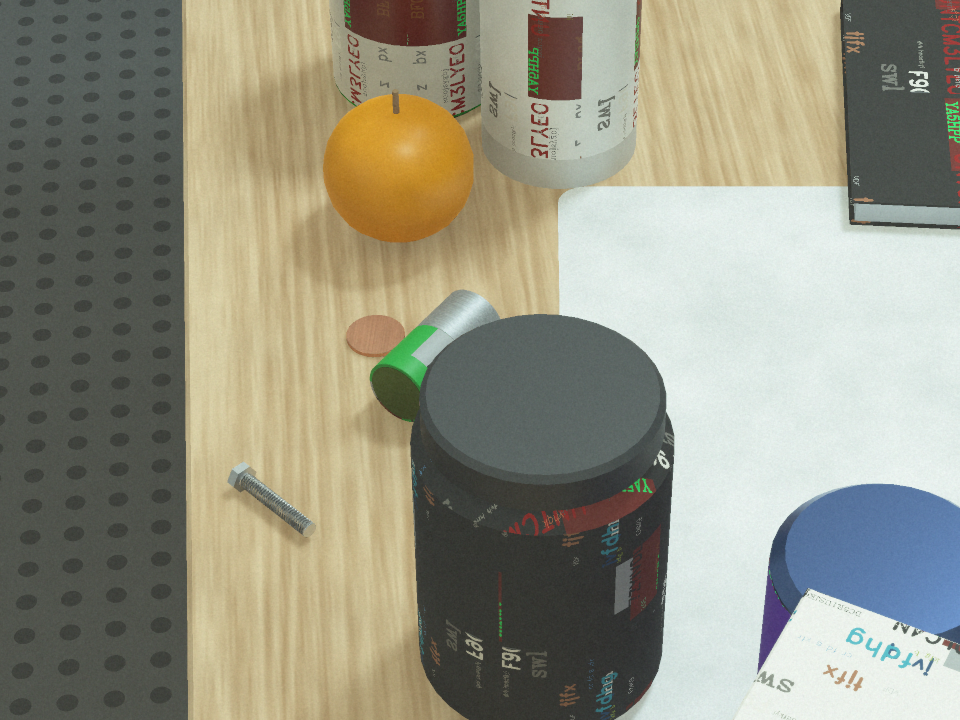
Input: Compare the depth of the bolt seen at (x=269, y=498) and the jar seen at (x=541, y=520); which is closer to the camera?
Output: the jar
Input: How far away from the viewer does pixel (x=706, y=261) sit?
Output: 94.1 cm
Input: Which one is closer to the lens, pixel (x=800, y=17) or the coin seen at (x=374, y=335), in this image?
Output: the coin seen at (x=374, y=335)
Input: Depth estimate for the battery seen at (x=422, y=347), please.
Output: 86.7 cm
